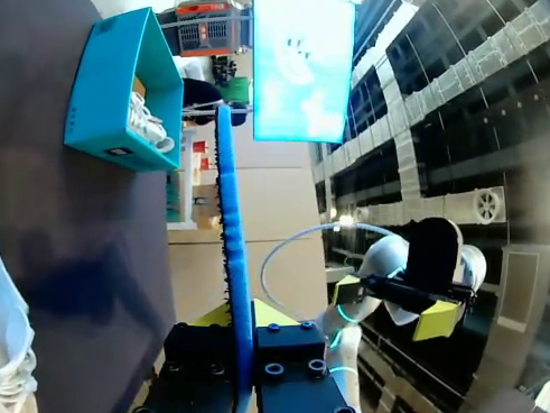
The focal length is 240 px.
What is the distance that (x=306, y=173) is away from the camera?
2.583 m

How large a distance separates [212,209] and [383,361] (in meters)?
6.538

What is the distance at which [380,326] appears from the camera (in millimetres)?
5681

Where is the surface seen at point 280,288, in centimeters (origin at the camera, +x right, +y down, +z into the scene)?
(6.5, 78.1, 216.4)

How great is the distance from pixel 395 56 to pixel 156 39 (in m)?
6.376

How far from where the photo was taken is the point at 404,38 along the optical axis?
13.305 ft

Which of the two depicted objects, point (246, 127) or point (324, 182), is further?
point (324, 182)

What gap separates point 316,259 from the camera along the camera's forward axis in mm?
2266

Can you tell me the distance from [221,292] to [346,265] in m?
6.592

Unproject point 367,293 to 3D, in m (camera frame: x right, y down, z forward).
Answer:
(0.105, 0.094, 0.236)

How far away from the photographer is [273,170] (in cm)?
254.3

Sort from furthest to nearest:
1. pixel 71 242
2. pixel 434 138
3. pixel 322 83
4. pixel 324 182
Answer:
pixel 324 182 → pixel 434 138 → pixel 322 83 → pixel 71 242

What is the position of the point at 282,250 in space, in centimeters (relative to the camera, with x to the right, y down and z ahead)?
(7.9, 42.5, 226.2)

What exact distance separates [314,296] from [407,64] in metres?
5.559

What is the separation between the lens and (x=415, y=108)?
14.455 feet

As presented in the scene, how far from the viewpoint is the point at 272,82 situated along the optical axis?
132.8 centimetres

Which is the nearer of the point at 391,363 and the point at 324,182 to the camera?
the point at 391,363

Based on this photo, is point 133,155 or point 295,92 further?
point 295,92

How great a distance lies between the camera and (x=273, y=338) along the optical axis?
0.076 meters

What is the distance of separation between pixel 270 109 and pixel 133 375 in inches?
60.06

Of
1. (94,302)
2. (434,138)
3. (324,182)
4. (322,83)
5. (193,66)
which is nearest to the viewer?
(94,302)

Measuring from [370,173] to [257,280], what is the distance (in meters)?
5.673

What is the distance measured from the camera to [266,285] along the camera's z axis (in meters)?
2.152
